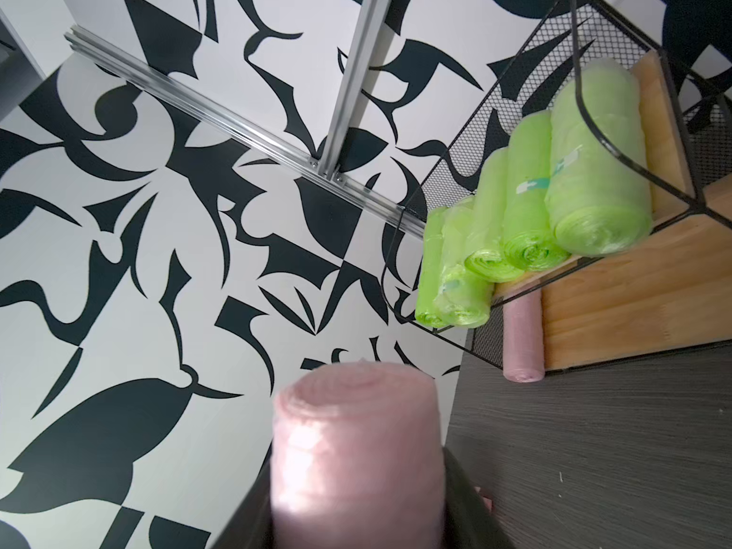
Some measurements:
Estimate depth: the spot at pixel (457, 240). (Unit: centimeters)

Looks like 33.9 cm.

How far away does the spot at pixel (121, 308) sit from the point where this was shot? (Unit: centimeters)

The spot at pixel (121, 308) sits about 54.1 cm away.

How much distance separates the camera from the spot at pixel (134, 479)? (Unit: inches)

Roughly 19.1 in from the viewpoint.

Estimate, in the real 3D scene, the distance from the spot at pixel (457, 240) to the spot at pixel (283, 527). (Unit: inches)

approx 12.1 in

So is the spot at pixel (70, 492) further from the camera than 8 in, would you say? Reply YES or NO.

YES

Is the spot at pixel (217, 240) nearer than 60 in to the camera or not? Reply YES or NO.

YES

